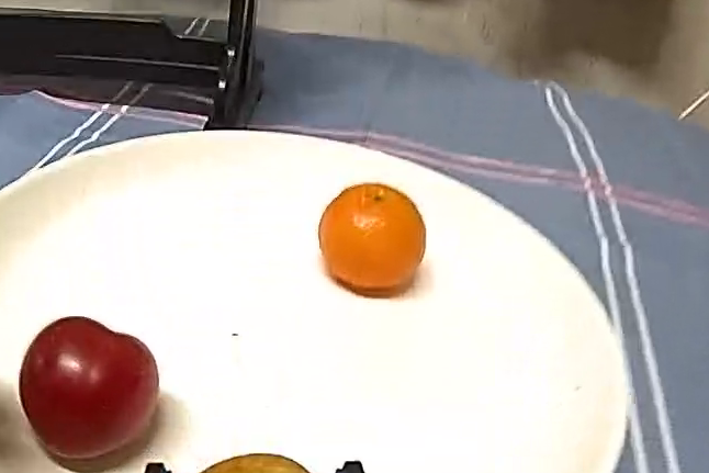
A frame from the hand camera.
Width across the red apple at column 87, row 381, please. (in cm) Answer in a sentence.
The red apple at column 87, row 381 measures 4.1 cm across.
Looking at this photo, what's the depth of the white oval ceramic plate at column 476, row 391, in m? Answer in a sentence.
The white oval ceramic plate at column 476, row 391 lies at roughly 0.239 m from the camera.
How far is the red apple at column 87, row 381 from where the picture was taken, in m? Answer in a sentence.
The red apple at column 87, row 381 appears at a camera distance of 0.184 m.
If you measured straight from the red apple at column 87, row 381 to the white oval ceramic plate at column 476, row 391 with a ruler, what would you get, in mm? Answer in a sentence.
The red apple at column 87, row 381 and the white oval ceramic plate at column 476, row 391 sit about 140 mm from each other.
